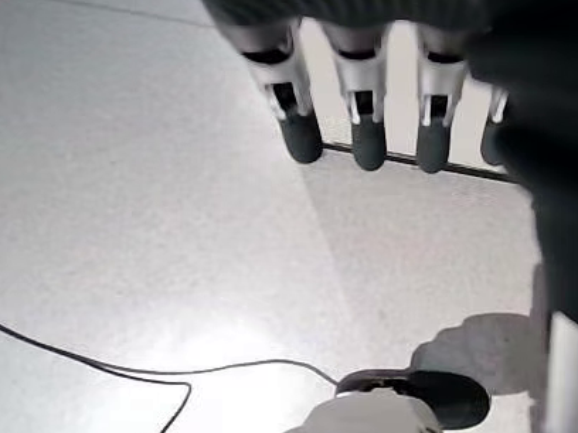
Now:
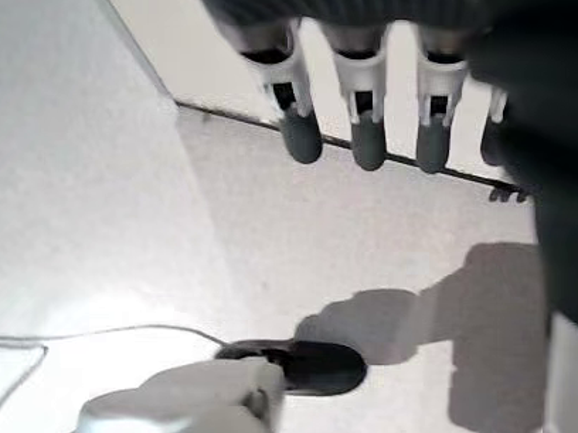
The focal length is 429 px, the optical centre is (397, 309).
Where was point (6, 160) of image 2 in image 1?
[149, 203]
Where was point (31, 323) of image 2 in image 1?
[176, 358]
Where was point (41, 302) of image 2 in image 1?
[182, 335]
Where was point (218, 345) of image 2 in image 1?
[342, 376]
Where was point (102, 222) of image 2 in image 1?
[233, 258]
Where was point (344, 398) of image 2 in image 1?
[468, 432]
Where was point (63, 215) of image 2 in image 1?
[199, 253]
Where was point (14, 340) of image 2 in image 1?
[162, 375]
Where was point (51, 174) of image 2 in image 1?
[188, 215]
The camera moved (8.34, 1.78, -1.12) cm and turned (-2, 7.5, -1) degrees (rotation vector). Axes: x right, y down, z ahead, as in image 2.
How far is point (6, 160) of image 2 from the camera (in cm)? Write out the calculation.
Match in image 1: (149, 203)
Lens distortion: too large to triangulate
Depth ≈ 55.1 cm
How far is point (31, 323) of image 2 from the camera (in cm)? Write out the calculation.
Match in image 1: (176, 358)
Lens distortion: too large to triangulate
Depth ≈ 53.3 cm
